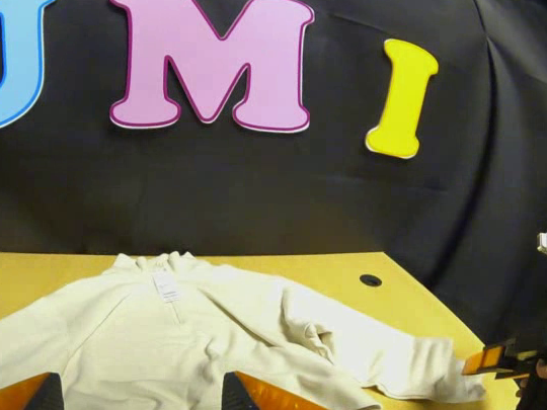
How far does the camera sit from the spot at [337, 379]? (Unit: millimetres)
371 mm
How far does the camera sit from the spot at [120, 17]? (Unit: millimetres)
400 mm
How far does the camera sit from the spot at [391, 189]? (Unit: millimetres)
761 mm
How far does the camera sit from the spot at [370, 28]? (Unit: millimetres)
548 mm
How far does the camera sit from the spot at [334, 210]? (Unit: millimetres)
732 mm
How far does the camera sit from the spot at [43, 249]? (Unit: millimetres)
552 mm
